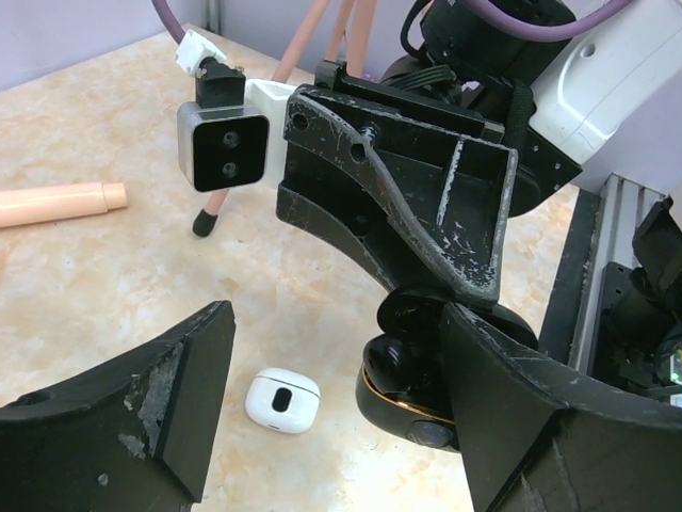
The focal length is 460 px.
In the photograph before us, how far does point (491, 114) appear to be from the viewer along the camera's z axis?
0.905 ft

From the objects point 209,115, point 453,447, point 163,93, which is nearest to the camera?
point 453,447

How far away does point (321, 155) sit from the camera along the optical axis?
8.02 inches

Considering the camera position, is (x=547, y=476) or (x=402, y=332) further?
(x=402, y=332)

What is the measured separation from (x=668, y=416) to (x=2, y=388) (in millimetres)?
404

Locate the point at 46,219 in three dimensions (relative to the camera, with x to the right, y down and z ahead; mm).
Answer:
(-284, -35, 436)

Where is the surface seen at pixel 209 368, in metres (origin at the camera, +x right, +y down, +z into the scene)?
(-0.035, 0.030, 0.120)

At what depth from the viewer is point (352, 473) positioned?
0.335 meters

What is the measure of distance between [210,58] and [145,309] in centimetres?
24.7

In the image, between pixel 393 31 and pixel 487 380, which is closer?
pixel 487 380

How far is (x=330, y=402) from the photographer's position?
0.369 metres

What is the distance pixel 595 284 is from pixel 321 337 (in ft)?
1.056

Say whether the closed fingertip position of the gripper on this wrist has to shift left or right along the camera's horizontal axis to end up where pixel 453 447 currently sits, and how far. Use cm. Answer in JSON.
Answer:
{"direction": "right", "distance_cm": 3.9}

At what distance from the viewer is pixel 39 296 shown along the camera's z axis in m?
0.388

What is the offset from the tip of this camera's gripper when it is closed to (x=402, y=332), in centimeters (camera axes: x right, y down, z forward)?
(2.3, 0.7, 0.9)

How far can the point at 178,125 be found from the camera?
8.95 inches

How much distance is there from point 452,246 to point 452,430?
2.37 inches

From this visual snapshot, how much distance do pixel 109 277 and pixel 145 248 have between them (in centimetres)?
4.6

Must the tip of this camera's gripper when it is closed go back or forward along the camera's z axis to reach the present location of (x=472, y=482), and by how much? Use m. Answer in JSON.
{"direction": "back", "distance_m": 0.034}

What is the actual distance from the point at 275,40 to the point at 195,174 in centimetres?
67.8

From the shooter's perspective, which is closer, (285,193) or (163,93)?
(285,193)

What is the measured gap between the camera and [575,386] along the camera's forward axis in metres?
0.082

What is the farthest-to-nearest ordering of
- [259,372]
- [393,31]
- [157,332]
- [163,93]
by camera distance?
[393,31], [163,93], [157,332], [259,372]

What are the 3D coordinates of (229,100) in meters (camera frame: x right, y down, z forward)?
(-0.056, -0.077, 0.229)

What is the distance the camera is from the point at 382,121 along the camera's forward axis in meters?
0.198

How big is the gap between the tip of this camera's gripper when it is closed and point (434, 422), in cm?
4.6

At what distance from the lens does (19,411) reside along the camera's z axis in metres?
0.062
